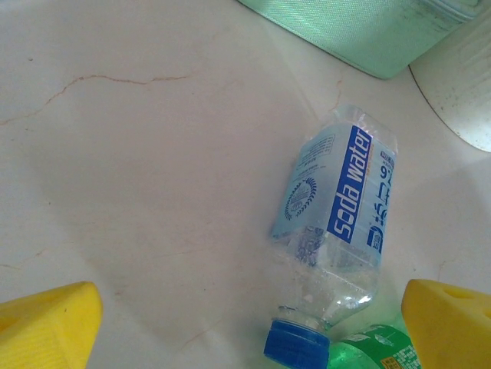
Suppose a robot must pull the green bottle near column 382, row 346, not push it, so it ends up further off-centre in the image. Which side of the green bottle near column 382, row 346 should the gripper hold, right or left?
Right.
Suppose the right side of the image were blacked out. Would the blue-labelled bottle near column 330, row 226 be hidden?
Yes.
